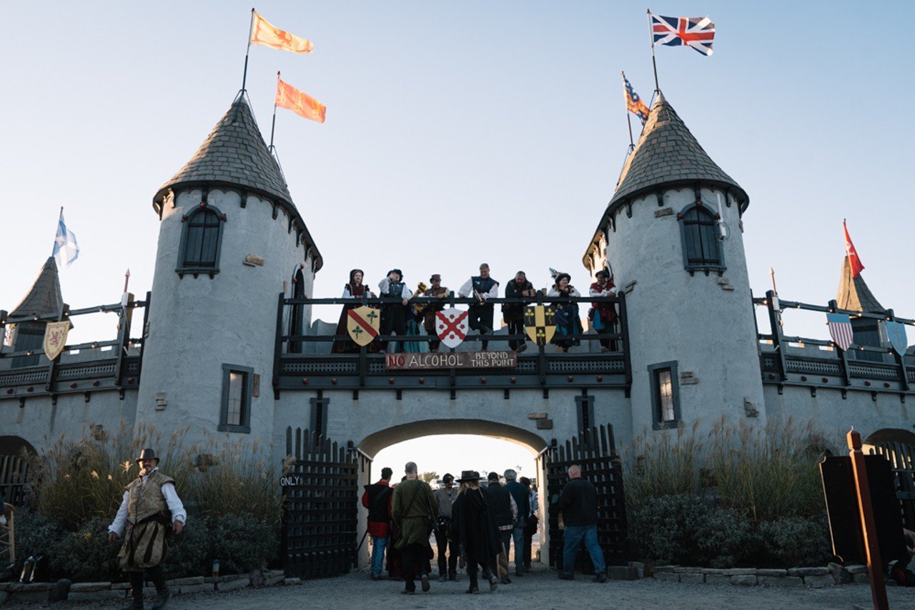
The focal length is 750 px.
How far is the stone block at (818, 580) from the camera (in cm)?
914.8
